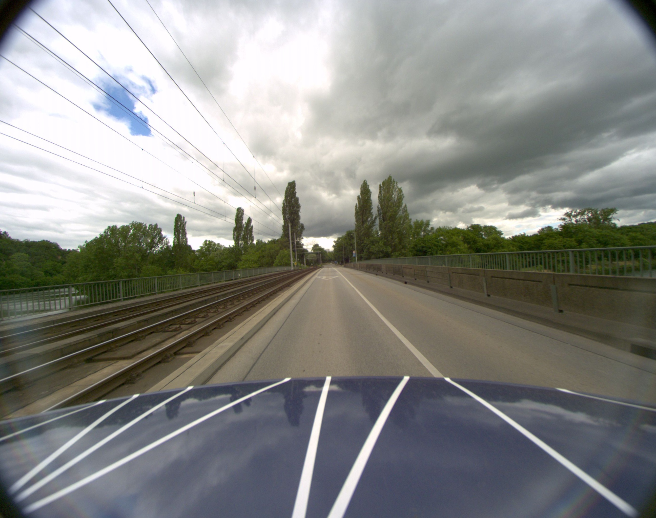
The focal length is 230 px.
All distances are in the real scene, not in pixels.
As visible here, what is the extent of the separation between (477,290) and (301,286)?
29.7 ft

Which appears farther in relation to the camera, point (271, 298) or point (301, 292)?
point (301, 292)

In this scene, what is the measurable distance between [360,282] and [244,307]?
9.17 metres

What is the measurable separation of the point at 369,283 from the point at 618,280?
10944 millimetres

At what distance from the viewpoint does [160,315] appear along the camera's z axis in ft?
26.8

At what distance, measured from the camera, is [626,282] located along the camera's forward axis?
5.68m

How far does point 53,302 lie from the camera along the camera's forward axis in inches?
311

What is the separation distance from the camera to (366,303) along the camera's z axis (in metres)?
8.63

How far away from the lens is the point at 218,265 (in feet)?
255

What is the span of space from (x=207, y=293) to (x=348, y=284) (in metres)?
8.81

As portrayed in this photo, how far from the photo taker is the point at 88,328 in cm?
702

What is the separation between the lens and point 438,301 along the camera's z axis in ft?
27.4

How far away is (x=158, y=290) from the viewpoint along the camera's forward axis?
42.1 ft

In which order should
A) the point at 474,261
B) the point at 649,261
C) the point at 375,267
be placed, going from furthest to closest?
1. the point at 375,267
2. the point at 474,261
3. the point at 649,261

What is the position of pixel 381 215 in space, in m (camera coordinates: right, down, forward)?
(17.39, -15.32, 76.80)

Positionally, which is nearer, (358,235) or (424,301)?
(424,301)

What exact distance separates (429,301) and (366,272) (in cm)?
1873

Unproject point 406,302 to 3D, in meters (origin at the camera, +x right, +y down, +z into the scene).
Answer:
(2.82, 1.51, 8.44)

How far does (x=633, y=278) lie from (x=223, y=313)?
1136 centimetres

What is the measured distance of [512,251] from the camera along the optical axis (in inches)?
3095

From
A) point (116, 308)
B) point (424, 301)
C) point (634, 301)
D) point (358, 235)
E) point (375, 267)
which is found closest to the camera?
point (634, 301)

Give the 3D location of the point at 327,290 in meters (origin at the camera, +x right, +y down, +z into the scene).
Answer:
(-0.08, 1.61, 12.87)

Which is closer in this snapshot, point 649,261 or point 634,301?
point 634,301
